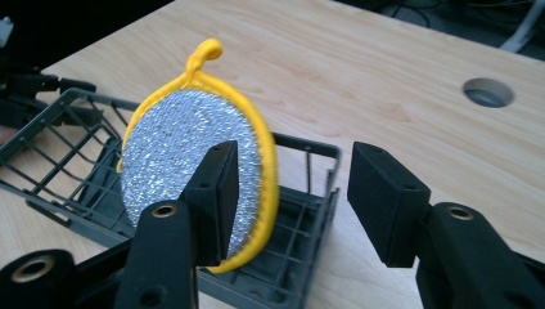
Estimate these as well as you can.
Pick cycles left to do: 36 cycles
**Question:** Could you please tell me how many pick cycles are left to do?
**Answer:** 36 cycles

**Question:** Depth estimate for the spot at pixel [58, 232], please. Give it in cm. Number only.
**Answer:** 27.0

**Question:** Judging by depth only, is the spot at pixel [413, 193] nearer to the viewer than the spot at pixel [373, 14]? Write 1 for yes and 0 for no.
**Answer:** 1

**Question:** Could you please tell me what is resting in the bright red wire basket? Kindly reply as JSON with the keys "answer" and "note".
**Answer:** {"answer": "a round silvery pad with a yellow rim", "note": "The wire basket is dark grey or black, not bright red."}

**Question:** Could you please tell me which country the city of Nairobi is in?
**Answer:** Kenya

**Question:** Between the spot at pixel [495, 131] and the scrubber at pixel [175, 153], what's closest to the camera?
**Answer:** scrubber at pixel [175, 153]

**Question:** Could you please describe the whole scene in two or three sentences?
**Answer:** A round, silvery scrubbing pad with a yellow rim and a small loop stands in a dark wire basket on a light wood-grain tabletop. Two black gripper fingers reach in from the bottom of the view, one of them in front of the pad. There is a round hole in the tabletop on the right, and some cables are visible in the dark area beyond the table.

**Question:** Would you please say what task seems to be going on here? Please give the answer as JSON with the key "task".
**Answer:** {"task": "The gripper seems to be either picking up a round scrubbing pad from a wire basket or placing it there."}

